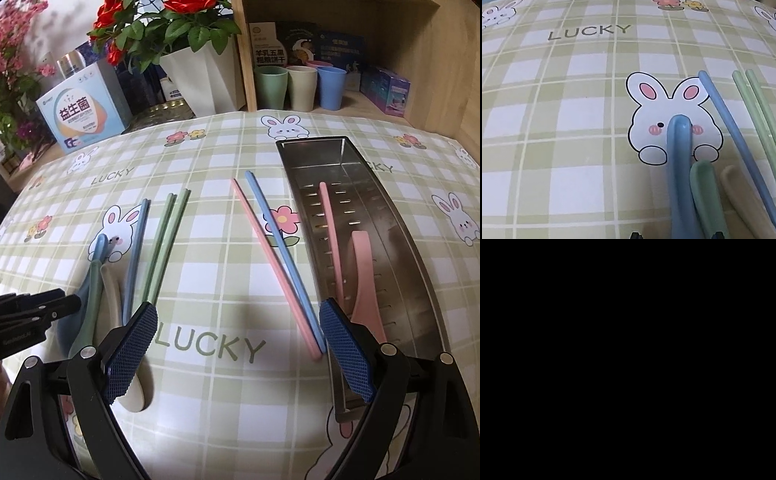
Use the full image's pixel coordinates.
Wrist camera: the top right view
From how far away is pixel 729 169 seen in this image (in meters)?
0.151

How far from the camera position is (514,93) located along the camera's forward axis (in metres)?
0.201

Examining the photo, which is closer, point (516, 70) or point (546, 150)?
point (546, 150)

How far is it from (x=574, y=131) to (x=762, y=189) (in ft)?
0.460

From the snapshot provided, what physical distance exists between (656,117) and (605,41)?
0.115m

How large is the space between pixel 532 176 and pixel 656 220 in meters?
0.086

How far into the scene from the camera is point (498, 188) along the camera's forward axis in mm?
145

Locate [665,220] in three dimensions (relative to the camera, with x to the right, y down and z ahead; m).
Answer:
(0.021, 0.059, 0.134)

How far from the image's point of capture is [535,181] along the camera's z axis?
0.488ft

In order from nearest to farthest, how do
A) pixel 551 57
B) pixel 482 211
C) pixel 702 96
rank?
pixel 482 211, pixel 702 96, pixel 551 57

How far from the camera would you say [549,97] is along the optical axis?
0.196 metres

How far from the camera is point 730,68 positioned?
0.232 meters

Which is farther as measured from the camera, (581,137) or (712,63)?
(712,63)

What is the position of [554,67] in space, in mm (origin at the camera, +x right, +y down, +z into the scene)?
(-71, -52, 222)

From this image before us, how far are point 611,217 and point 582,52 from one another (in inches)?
6.52

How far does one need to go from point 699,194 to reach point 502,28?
316mm

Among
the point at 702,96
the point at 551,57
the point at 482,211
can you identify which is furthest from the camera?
the point at 551,57

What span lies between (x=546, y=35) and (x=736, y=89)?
0.701 feet

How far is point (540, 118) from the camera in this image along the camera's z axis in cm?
18.2

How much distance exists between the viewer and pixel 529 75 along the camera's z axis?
216 mm

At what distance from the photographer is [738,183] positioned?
14.3 cm

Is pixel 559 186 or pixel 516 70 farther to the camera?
pixel 516 70

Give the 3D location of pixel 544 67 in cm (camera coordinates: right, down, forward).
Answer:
(-8.2, -5.2, 22.2)
